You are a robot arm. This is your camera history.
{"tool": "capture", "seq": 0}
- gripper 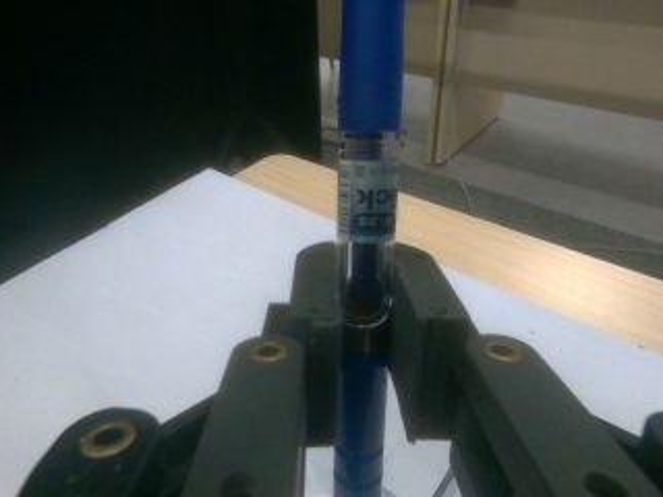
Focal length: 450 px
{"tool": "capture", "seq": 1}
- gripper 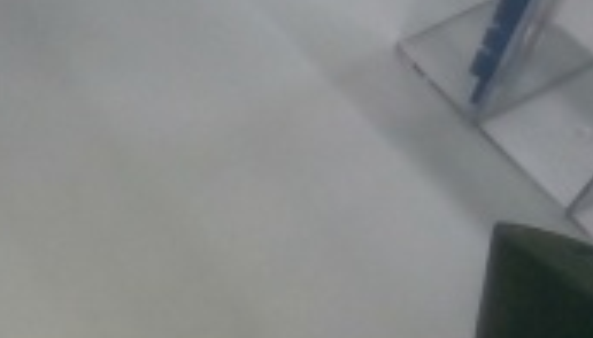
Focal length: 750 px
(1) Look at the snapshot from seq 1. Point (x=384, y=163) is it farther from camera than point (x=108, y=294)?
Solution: Yes
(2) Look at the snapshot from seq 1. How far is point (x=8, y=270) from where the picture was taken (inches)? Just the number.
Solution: 8.3
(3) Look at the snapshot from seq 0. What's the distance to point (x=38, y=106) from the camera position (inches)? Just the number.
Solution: 25.8
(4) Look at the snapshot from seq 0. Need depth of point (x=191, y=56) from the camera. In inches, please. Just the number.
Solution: 34.4
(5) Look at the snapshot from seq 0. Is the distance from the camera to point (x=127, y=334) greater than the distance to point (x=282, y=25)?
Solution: No
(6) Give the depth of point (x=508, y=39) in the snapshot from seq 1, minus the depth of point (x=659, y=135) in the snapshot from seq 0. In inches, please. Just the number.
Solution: -65.4
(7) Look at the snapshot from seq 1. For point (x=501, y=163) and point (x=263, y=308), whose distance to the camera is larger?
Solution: point (x=501, y=163)
